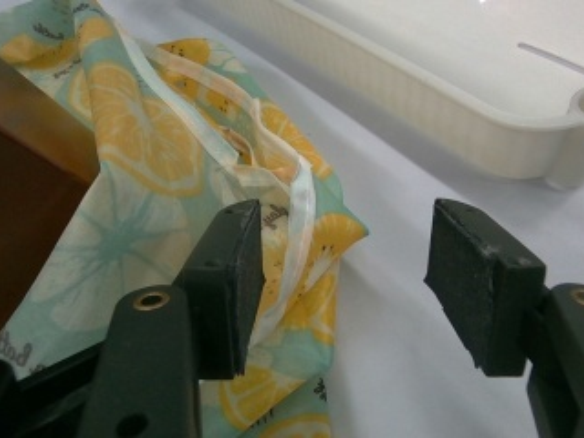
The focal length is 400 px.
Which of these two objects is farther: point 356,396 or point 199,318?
point 356,396

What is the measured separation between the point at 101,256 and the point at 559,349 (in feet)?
0.315

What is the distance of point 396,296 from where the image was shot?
14.5 centimetres

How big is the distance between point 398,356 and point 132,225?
9.5 centimetres

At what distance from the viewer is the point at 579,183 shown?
0.141 metres

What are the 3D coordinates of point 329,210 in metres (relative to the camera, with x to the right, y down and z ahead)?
(0.012, -0.002, 0.120)

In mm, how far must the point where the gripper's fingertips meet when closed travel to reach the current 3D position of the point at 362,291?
46

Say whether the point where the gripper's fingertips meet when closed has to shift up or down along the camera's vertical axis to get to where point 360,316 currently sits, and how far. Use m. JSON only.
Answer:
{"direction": "down", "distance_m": 0.030}

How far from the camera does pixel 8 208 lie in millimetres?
94

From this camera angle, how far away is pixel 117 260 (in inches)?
3.94

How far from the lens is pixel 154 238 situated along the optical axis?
0.105 meters

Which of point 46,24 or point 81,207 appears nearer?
point 81,207

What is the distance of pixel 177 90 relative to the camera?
0.186 metres

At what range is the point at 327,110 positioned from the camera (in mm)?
204

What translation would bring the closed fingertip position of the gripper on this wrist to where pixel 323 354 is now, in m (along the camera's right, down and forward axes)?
(-0.009, 0.032, 0.000)

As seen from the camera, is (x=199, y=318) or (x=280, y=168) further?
(x=280, y=168)

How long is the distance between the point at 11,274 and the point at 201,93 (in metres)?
0.109

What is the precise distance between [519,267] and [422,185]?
103mm

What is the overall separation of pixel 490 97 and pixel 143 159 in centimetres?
15.0

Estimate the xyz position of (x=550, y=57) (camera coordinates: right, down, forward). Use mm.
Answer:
(120, -75, 174)

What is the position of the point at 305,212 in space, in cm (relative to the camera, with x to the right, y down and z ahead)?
(0.4, -0.2, 11.3)

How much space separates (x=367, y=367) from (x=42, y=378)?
0.100 metres

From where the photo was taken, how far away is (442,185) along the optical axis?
0.163 m

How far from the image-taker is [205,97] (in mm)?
180

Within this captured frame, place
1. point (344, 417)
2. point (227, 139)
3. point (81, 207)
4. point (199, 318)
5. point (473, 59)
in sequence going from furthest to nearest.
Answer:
point (473, 59), point (227, 139), point (344, 417), point (81, 207), point (199, 318)

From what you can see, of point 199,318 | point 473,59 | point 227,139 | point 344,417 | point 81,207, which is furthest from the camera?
point 473,59

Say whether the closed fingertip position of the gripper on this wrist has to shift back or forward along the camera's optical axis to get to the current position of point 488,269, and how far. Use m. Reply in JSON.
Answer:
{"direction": "back", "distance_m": 0.040}
